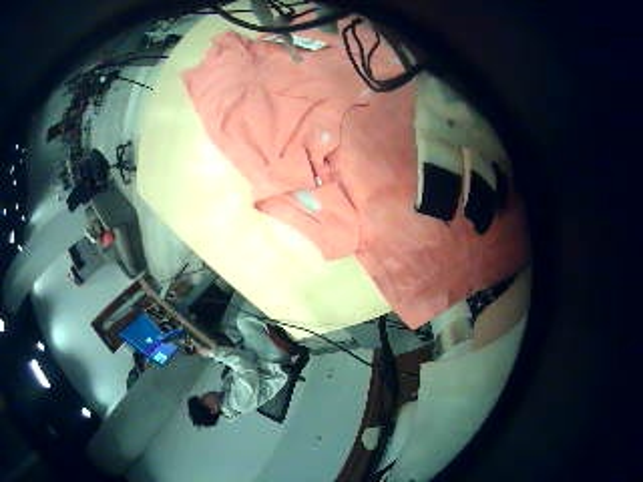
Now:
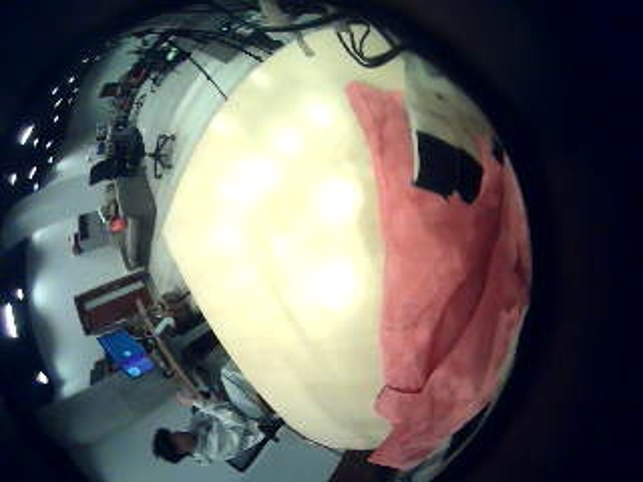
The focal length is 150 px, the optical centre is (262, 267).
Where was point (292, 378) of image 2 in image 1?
[223, 229]
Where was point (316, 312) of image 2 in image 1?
[202, 165]
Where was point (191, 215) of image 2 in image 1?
[149, 166]
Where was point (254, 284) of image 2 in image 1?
[180, 175]
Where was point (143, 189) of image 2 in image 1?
[118, 198]
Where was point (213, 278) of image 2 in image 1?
[167, 191]
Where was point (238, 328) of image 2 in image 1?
[187, 215]
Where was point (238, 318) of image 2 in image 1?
[184, 206]
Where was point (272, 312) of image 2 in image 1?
[191, 183]
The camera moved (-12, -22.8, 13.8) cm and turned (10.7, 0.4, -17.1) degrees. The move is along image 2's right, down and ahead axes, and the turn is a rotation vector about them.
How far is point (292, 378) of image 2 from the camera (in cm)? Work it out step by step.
In image 1: (223, 229)
Lens distortion: too large to triangulate
Depth ≈ 20.7 cm
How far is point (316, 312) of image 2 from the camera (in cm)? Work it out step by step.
In image 1: (202, 165)
Lens distortion: too large to triangulate
Depth ≈ 14.9 cm
